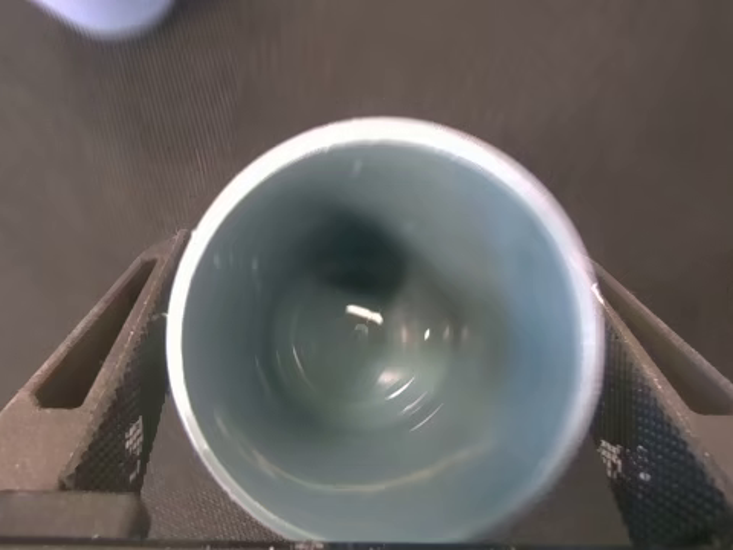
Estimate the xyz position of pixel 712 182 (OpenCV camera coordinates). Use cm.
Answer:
(13.3, -3.6, 19.9)

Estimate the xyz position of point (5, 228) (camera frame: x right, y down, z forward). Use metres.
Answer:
(-0.138, -0.018, 0.179)

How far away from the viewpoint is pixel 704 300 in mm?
192

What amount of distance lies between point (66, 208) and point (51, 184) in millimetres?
12

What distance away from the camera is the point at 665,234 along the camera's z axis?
195mm

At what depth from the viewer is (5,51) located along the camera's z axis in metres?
0.191

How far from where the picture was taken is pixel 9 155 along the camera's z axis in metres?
0.184

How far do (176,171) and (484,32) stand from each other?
0.133m

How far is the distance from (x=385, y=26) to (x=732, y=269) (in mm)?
162

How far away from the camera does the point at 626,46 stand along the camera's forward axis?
204mm

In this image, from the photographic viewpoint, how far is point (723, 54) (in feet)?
0.681

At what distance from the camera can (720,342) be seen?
190mm

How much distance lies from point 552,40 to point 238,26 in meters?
0.125

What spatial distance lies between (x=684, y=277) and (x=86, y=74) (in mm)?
245

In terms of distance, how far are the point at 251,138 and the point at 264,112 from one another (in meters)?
0.012

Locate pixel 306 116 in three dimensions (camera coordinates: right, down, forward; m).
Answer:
(-0.024, -0.061, 0.191)

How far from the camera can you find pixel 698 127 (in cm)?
20.3

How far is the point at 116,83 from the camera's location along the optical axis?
190 mm
